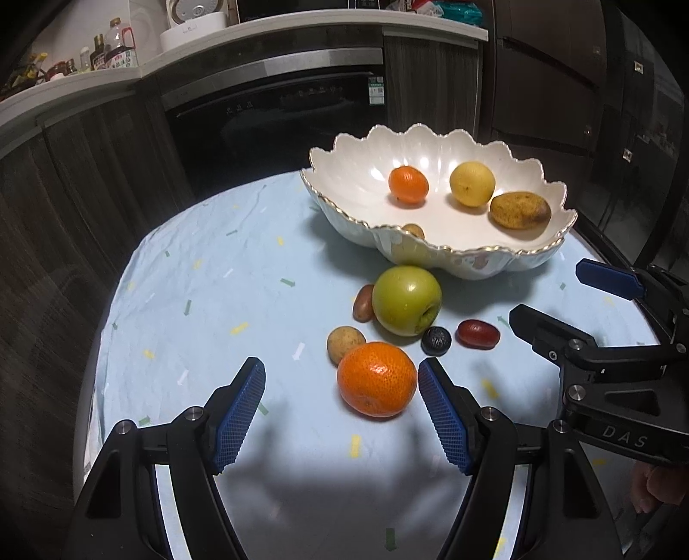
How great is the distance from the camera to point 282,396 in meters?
0.163

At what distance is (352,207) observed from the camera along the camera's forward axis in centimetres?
27.8

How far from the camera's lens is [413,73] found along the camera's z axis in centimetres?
53.0

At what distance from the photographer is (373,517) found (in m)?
0.107

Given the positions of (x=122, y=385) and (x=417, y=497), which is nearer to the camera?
(x=417, y=497)

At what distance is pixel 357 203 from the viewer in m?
0.287

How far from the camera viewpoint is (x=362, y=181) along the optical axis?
310mm

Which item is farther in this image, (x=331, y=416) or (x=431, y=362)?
(x=331, y=416)

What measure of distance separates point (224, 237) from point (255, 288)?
0.105m

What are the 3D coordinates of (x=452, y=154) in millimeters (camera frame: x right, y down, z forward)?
(161, -199, 319)

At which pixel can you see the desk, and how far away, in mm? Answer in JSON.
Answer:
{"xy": [206, 280], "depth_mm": 241}

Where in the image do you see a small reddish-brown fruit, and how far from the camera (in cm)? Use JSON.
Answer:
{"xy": [364, 302], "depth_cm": 19.5}

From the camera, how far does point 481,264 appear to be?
155 mm

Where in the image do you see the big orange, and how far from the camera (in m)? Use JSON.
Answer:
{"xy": [377, 379], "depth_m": 0.130}

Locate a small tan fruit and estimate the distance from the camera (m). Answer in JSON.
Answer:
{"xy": [345, 343], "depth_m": 0.165}

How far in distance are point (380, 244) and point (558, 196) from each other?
0.705 ft

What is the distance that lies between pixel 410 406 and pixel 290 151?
70.7 cm

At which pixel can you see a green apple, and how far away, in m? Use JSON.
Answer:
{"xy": [406, 300], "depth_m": 0.161}

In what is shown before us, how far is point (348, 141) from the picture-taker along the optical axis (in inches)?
11.97

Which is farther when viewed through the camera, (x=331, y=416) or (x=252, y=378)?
(x=331, y=416)

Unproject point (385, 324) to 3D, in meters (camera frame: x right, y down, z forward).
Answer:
(0.029, 0.021, 0.172)
